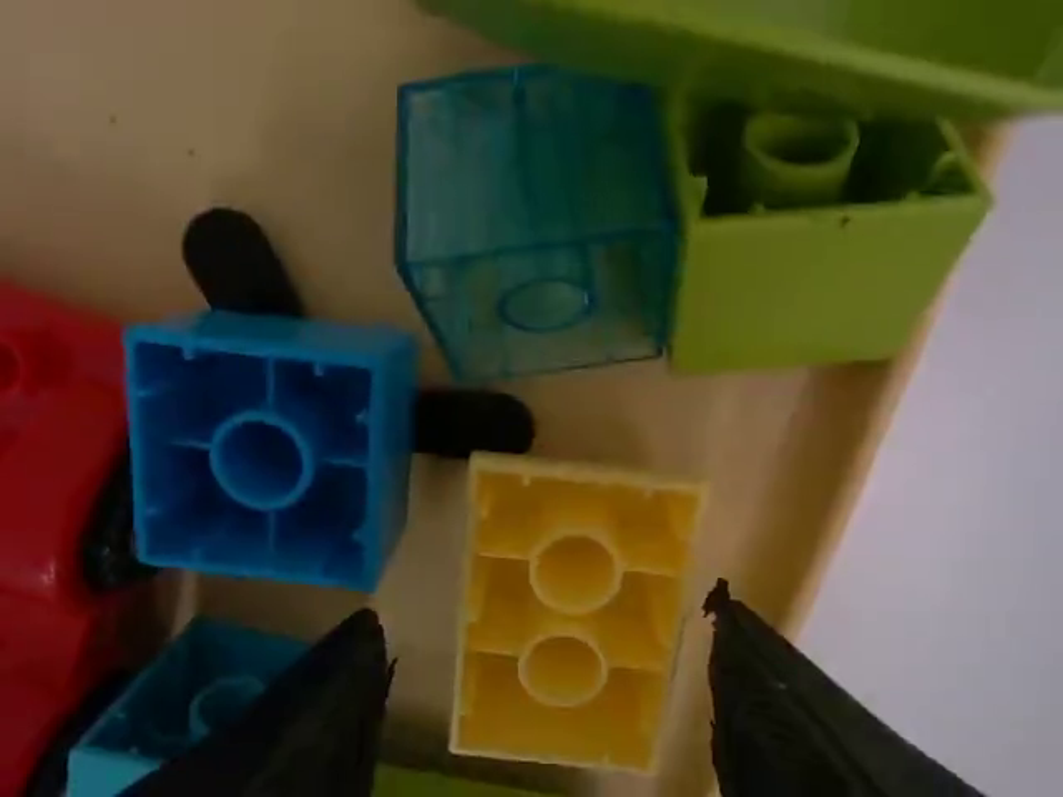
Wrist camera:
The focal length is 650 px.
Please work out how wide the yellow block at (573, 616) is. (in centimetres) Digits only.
3.2

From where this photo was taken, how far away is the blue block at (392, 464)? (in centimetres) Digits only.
9.0

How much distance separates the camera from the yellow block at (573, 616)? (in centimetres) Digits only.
9.4

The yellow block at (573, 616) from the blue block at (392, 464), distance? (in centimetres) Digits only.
3.4

